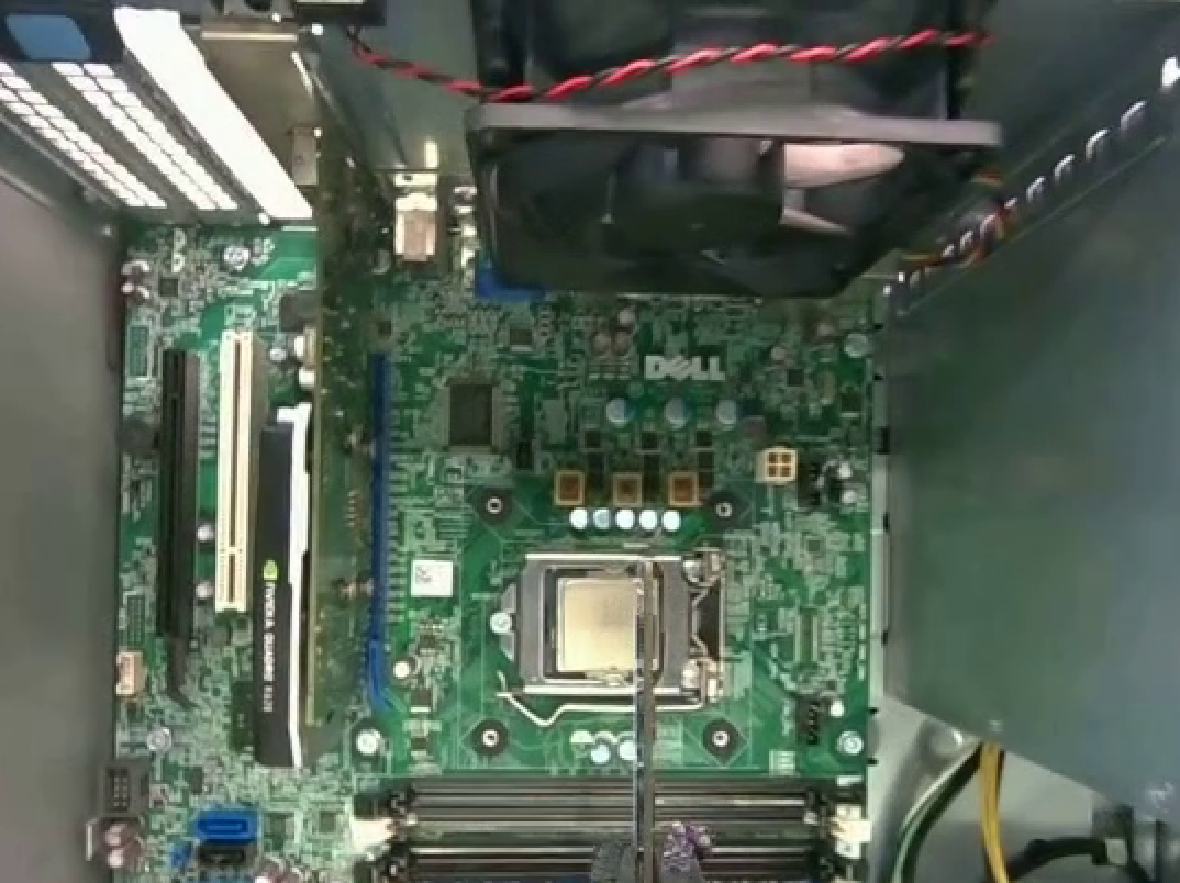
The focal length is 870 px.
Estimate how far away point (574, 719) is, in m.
0.28
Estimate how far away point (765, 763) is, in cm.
28.7
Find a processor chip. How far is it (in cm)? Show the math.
Pixel: (596, 638)
Opposite edges: (597, 578), (597, 671)
Span in the image = 671 - 578 = 93 px
True span: about 2.9 cm
Distance = focal length * true span / span in the image = 870 * 2.9 / 93 = 27.1 cm
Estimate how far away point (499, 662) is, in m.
0.28
